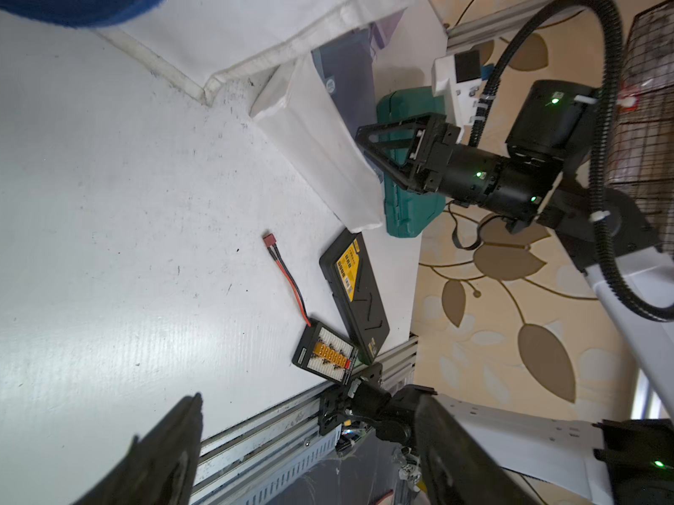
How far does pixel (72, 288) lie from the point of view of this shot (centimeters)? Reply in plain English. I'd say 19.6 cm.
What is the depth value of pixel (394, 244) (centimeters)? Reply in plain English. 60.5 cm, roughly.
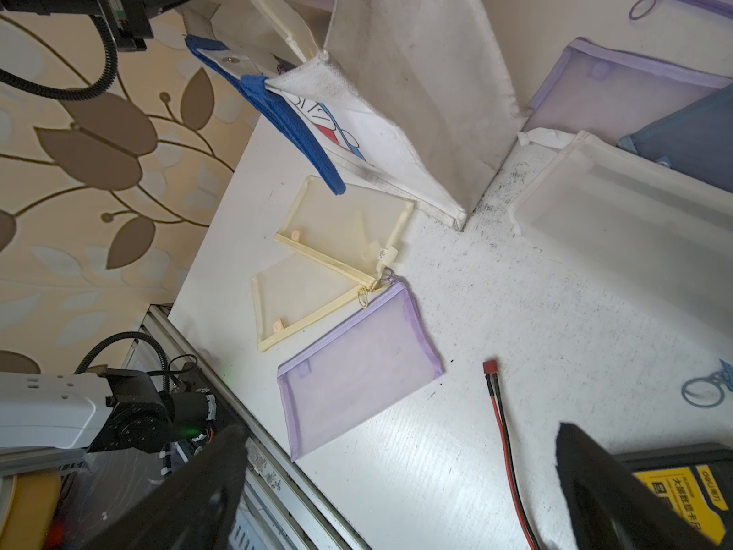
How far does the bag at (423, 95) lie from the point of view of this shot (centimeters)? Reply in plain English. I'd say 25.1 cm.
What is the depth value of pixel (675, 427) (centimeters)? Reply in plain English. 22.0 cm, roughly.
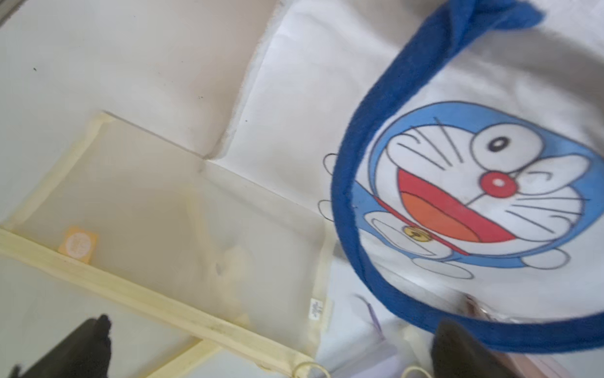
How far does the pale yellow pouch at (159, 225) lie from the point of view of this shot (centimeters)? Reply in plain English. I'd say 26.1 cm.
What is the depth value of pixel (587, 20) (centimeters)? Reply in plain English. 24.6 cm, roughly.
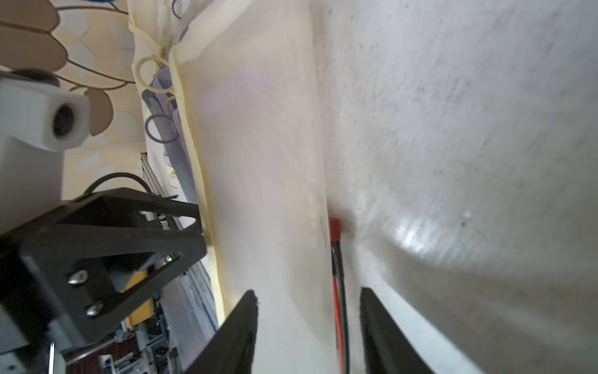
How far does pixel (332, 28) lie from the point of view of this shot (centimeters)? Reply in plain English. I'd say 9.5 cm.
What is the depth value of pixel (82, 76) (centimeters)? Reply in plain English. 50.9 cm, roughly.
